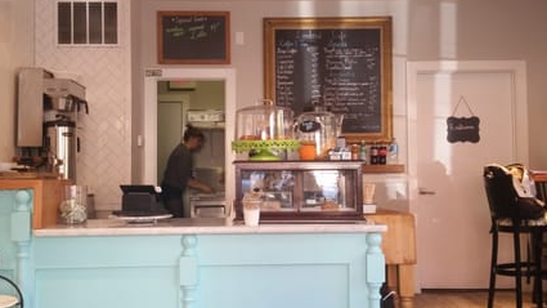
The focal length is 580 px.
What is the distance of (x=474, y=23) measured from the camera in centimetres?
530

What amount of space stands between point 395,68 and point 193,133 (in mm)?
1907

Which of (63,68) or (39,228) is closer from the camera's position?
(39,228)

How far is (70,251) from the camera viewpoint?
245 centimetres

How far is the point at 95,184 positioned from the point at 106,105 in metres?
0.64

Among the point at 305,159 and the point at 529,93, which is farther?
the point at 529,93

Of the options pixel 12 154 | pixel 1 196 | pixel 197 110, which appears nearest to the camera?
pixel 1 196

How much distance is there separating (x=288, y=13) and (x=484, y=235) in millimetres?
2658

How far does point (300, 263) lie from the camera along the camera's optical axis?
8.35 ft

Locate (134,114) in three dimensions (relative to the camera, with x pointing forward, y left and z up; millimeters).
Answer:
(4724, 1138, 327)

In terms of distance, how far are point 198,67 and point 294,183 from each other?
8.75ft

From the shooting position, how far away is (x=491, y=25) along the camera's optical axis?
17.4 feet

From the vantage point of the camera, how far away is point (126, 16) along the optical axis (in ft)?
15.2

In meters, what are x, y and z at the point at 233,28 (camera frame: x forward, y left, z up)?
(5.14, 0.36, 1.11)

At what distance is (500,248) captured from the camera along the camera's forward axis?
5.31m

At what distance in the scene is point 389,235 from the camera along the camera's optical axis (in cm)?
333

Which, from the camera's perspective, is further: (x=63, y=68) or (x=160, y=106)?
(x=160, y=106)

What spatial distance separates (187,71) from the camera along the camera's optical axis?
5.07 meters

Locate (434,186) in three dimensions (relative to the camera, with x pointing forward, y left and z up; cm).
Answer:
(532, -146, -29)

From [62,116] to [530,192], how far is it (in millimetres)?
3416

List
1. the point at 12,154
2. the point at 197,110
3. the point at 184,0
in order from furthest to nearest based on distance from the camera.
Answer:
the point at 197,110
the point at 184,0
the point at 12,154

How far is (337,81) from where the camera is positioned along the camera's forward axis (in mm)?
5186

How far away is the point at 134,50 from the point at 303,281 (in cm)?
290
